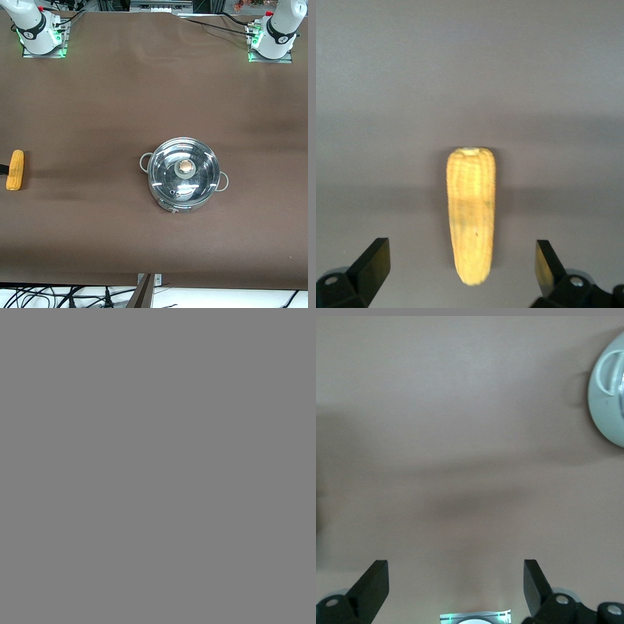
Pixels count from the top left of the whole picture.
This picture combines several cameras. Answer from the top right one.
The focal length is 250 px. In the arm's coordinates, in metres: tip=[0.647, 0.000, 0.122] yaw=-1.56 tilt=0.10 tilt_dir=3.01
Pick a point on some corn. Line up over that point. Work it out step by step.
Corn: at (471, 215)
Going straight down, the gripper lands at: (470, 198)
Offset right in the image ≈ 0.000 m
Offset up in the image ≈ -0.018 m
Image right, in the arm's axes = (cos(yaw), sin(yaw)) = (cos(-1.56), sin(-1.56)) = (0.011, -1.000)
Image up, in the arm's axes = (-sin(yaw), cos(yaw)) = (1.000, 0.011)
Move = offset right × image right + offset up × image up = 0.000 × (0.011, -1.000) + (-0.018) × (1.000, 0.011) = (-0.018, 0.000) m
Goal = tip + move = (0.647, 0.000) + (-0.018, 0.000) = (0.629, 0.000) m
Distance to move = √((-0.018)² + 0.000²) = 0.018 m
Lined up before the move (within 0.02 m)? 0.018 < 0.02, so yes
